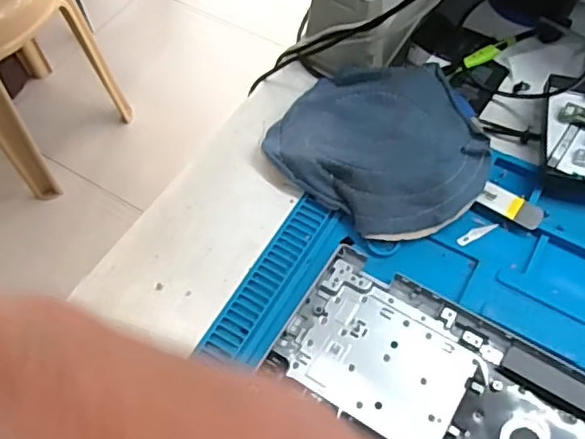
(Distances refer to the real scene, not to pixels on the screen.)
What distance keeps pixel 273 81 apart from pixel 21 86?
1.20 metres

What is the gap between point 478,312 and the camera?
0.39 m

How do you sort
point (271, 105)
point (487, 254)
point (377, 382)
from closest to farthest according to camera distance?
1. point (377, 382)
2. point (487, 254)
3. point (271, 105)

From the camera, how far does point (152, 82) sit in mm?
1537

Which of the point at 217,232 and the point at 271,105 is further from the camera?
the point at 271,105

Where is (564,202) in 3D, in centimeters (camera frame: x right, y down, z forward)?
(20.4, -1.2, 43.8)

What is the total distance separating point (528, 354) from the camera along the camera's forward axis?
1.224 feet

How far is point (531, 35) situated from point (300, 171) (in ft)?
0.84

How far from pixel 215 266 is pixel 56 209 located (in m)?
1.04

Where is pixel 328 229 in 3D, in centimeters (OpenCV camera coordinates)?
(2.6, 0.7, 43.0)

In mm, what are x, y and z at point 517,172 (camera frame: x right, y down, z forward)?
(174, -37, 451)

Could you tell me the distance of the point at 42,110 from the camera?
4.839 feet

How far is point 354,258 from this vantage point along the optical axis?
1.352 feet

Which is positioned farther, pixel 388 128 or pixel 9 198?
pixel 9 198

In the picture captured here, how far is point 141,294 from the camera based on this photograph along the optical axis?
0.41m

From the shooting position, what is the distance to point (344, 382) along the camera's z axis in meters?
0.37

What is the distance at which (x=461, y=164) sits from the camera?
0.43 metres

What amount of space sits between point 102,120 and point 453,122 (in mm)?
1186

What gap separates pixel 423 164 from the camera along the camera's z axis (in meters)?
0.44

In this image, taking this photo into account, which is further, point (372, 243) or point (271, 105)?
point (271, 105)

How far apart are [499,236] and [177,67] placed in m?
1.27

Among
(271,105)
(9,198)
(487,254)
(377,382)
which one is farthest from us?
(9,198)

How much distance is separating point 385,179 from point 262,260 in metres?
0.11
